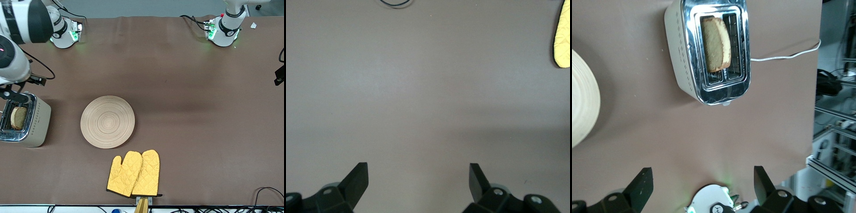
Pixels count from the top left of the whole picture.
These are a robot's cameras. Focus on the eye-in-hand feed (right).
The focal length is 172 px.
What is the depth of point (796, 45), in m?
0.709
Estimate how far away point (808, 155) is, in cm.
98.9
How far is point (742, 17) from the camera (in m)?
0.373
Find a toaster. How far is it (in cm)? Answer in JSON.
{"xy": [683, 53], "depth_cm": 36.8}
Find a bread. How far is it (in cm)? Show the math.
Location: (717, 44)
Edge pixels: (713, 17), (720, 70)
Size in the image = sqrt((720 - 713)^2 + (70 - 17)^2) = 53 px
True size ≈ 10.1 cm
Depth = focal length * true size / size in the image = 172 * 10.1 / 53 = 32.8 cm
